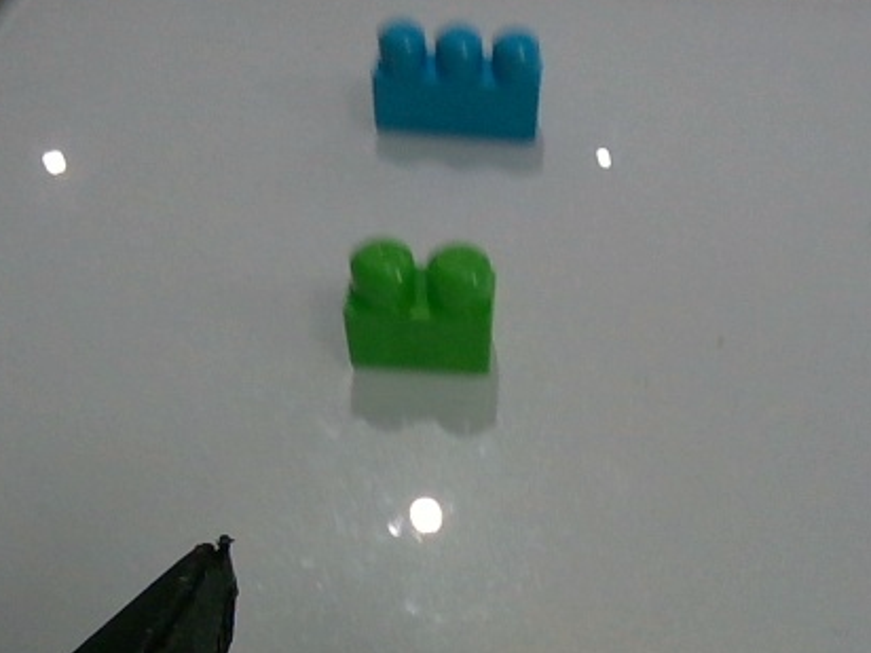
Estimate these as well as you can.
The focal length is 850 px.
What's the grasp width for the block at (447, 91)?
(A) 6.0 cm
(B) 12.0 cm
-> (A)
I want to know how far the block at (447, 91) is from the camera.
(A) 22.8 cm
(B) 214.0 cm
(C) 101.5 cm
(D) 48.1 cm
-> (D)
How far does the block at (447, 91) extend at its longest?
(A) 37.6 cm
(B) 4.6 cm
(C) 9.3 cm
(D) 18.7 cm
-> (C)
